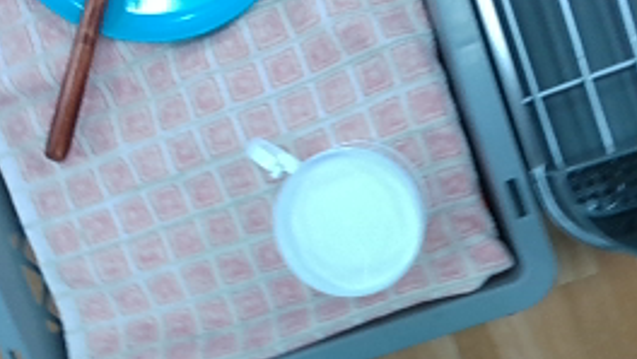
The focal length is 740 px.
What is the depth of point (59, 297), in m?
0.42
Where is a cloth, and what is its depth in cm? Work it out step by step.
Position in the image: (172, 285)
Edges: (13, 199), (434, 59)
Apparent span = √((434 - 13)² + (199 - 59)²) = 444 px
Physical span ≈ 24.6 cm
Depth = focal length × physical span / apparent span = 740 × 24.6 / 444 = 41.0 cm
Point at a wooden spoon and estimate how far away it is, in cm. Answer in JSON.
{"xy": [78, 71], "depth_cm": 37.9}
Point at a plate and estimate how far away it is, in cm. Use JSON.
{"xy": [155, 6], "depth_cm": 38.0}
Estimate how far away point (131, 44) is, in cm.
39.2
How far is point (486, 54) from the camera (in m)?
0.36
